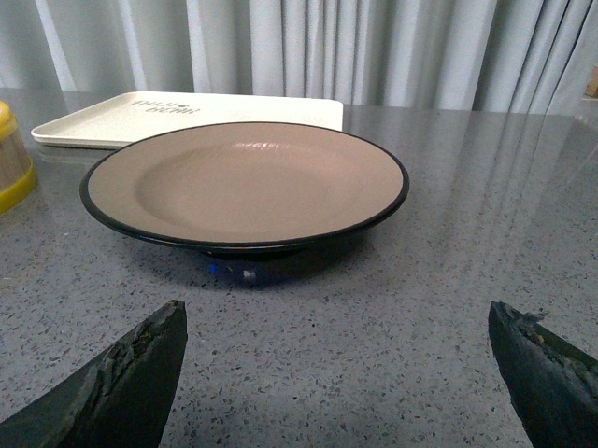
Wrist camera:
Prompt: How far forward, along the gripper's axis, is the plate located at x=229, y=187 from the tips of the jaws?
Response: Approximately 210mm.

Prompt: What's the sideways correction so the jaws line up with the plate located at x=229, y=187?
Response: For the plate located at x=229, y=187: 67mm left.

